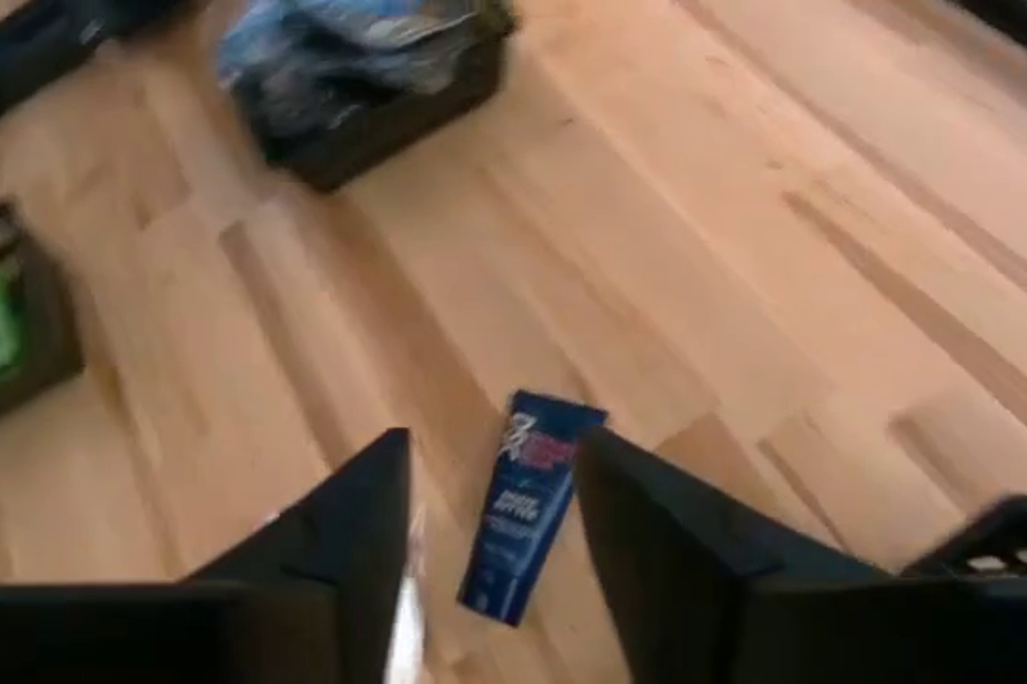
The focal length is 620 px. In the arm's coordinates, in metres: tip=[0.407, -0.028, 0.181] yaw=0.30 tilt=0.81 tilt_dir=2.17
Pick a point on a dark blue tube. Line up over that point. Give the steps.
Dark blue tube: pixel (525, 508)
Spot straight below the gripper: (589, 544)
Error right in the image ≈ -0.024 m
Error up in the image ≈ 0.013 m
Image right, in the arm's axes = (cos(yaw), sin(yaw)) = (cos(0.30), sin(0.30)) = (0.955, 0.296)
Image up, in the arm's axes = (-sin(yaw), cos(yaw)) = (-0.296, 0.955)
Move = error right × image right + error up × image up = -0.024 × (0.955, 0.296) + 0.013 × (-0.296, 0.955) = (-0.027, 0.005) m
New position = tip + move = (0.407, -0.028) + (-0.027, 0.005) = (0.380, -0.023) m
Length of the move = √((-0.027)² + 0.005²) = 0.027 m
Lined up already (within 0.02 m)? 0.027 ≥ 0.02, so no
